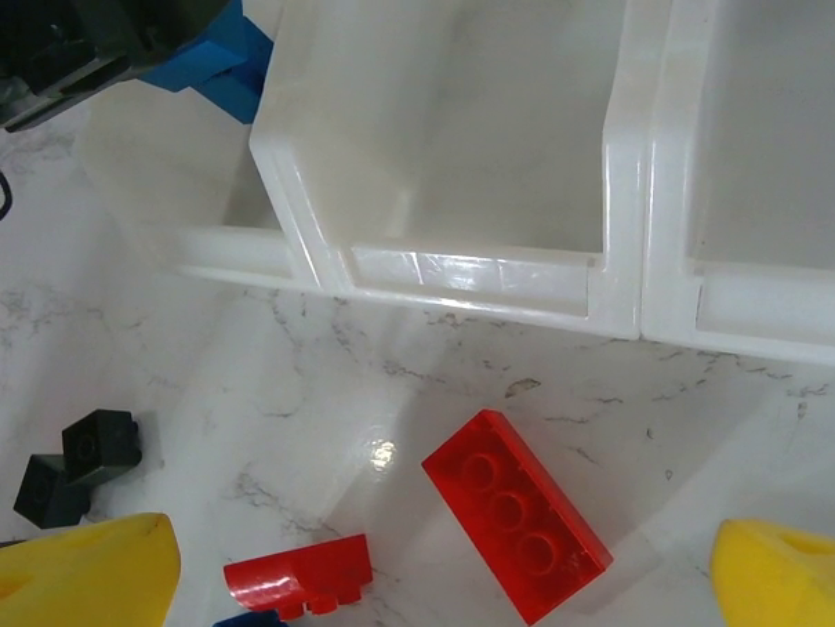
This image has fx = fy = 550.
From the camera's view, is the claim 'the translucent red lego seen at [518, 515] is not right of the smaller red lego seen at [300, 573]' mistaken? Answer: Yes
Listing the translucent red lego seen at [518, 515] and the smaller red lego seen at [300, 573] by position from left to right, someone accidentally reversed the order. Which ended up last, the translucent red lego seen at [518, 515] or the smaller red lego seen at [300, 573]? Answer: The smaller red lego
